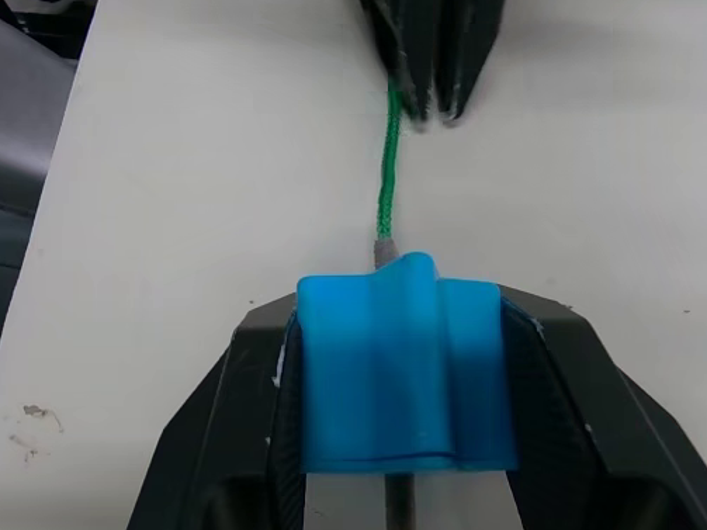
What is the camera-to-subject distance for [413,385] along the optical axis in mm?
75

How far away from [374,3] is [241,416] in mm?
91

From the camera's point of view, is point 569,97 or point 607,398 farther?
point 569,97

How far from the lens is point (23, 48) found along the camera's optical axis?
268 mm

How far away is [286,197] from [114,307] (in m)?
0.039

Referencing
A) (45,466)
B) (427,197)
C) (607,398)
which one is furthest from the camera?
(427,197)

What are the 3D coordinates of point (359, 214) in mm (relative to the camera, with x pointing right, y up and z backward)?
(1, 10, -110)

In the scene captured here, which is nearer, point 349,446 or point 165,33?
point 349,446

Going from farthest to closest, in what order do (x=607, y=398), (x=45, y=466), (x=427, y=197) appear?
(x=427, y=197)
(x=45, y=466)
(x=607, y=398)

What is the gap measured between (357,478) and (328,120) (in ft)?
0.234

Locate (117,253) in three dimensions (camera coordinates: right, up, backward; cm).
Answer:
(-4.5, 0.2, -10.4)

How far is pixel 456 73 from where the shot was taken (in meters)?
0.111

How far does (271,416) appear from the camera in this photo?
0.204ft

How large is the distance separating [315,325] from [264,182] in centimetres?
4.1

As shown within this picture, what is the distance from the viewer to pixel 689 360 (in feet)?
0.349

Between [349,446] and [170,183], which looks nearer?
[349,446]

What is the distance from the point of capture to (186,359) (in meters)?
0.099

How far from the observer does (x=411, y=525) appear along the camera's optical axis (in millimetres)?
90

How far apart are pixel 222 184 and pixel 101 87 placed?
3.5cm

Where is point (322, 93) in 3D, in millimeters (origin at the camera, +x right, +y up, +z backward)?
(-7, 37, -119)

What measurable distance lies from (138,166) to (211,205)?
0.017 m

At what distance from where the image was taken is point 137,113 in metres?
0.114

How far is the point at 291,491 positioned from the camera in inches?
2.70
